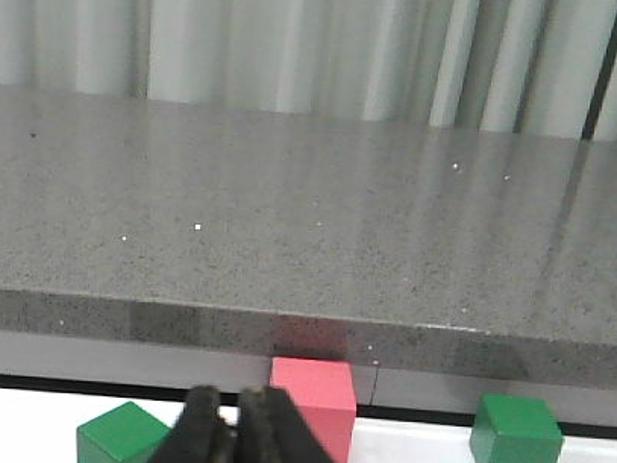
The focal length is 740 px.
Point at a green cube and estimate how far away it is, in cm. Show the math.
Pixel: (516, 437)
Opposite edges: (470, 436), (559, 446)
Apparent size = sqrt((559 - 470)**2 + (446 - 436)**2) = 90 px
Actual size ~ 6.5 cm
Depth = focal length * actual size / apparent size = 740 * 6.5 / 90 = 53.4 cm
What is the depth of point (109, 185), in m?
0.783
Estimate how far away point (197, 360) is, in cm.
59.7
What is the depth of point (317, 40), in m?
1.117
